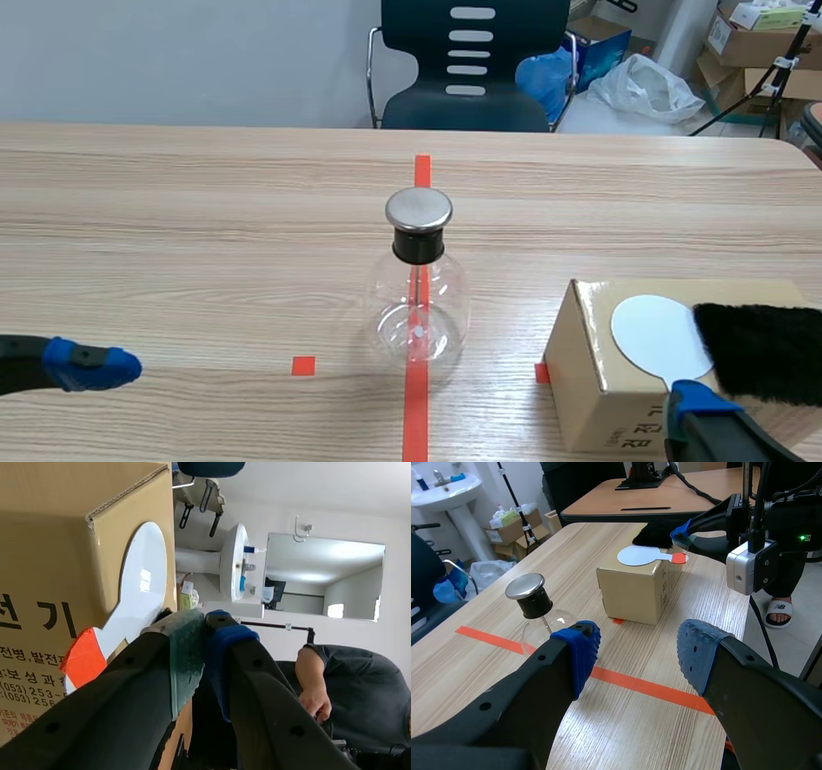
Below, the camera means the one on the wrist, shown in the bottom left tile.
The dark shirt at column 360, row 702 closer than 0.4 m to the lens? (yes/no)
No.
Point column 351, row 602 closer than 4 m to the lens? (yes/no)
Yes.
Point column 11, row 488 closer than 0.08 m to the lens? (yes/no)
No.
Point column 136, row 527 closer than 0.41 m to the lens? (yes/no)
Yes.
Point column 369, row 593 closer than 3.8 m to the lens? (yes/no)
Yes.
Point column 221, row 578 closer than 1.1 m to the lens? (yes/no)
No.
